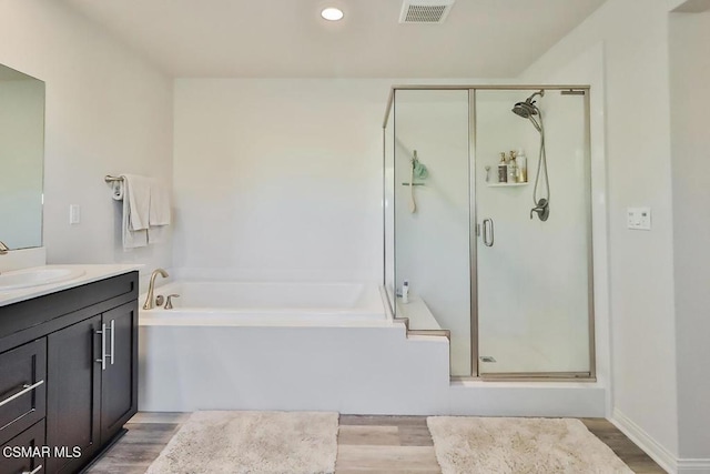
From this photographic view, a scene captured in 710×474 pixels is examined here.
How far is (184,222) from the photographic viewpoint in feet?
11.0

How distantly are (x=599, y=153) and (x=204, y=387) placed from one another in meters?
2.68

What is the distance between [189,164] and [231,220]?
2.06 feet

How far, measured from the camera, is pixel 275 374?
7.11 ft

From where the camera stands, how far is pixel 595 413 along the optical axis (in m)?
2.13

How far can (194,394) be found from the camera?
2.17 m

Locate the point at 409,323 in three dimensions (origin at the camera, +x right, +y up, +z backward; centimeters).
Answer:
(34, -54, -233)

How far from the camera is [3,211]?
1.78 meters

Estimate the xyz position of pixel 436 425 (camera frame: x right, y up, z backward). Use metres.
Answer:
(0.44, -1.02, -2.02)

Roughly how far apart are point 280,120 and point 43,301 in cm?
241

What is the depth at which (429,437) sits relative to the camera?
1936mm

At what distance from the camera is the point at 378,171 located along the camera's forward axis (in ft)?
11.1

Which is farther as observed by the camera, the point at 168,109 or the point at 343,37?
the point at 168,109

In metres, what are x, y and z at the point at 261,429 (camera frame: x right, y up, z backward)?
(-0.49, -1.01, -1.96)

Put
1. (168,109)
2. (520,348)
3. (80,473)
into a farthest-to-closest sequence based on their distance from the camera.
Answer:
(168,109) → (520,348) → (80,473)

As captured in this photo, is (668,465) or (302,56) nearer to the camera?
(668,465)

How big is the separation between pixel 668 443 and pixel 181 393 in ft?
8.18

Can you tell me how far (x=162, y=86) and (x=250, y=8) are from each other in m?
1.41

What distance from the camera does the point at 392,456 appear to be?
178cm

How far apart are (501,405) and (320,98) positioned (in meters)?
2.77

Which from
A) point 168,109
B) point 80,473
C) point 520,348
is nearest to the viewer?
point 80,473

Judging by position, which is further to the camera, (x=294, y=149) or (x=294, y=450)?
(x=294, y=149)

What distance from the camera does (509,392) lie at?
2150 millimetres
